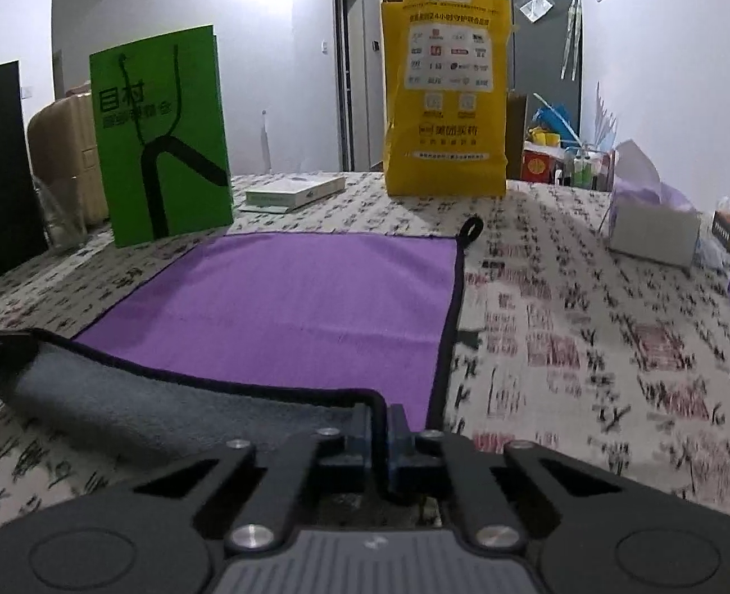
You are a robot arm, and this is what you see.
For this image, determine the depth of the yellow bag. In millimeters, please. No need to be exact.
507 mm
If I'm looking through this camera, how far away is point (47, 364), in millimeters? No need to be exact.
190 mm
